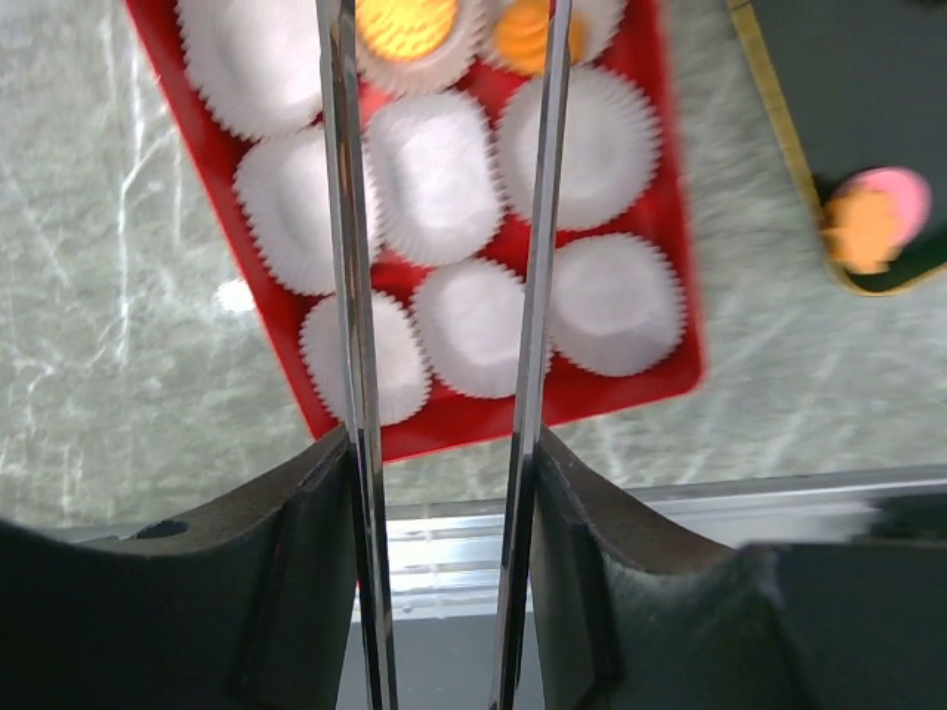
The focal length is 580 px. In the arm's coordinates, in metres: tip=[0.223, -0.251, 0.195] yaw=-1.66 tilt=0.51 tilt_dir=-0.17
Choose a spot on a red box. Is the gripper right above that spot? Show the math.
Red box: at (455, 420)
Going straight down, the gripper lands at: (450, 277)
Gap right in the image: about 0.002 m
Gap up in the image: about -0.078 m
Image right, in the arm's axes = (cos(yaw), sin(yaw)) = (cos(-1.66), sin(-1.66)) = (-0.089, -0.996)
Image up, in the arm's axes = (-sin(yaw), cos(yaw)) = (0.996, -0.089)
Move = gap right * image right + gap up * image up = 0.002 * (-0.089, -0.996) + (-0.078) * (0.996, -0.089) = (-0.078, 0.005) m
Target = tip + move = (0.223, -0.251) + (-0.078, 0.005) = (0.145, -0.246) m
Distance to move = sqrt((-0.078)^2 + 0.005^2) = 0.078 m
Lined up (within 0.02 m)? 0.078 >= 0.02, so no
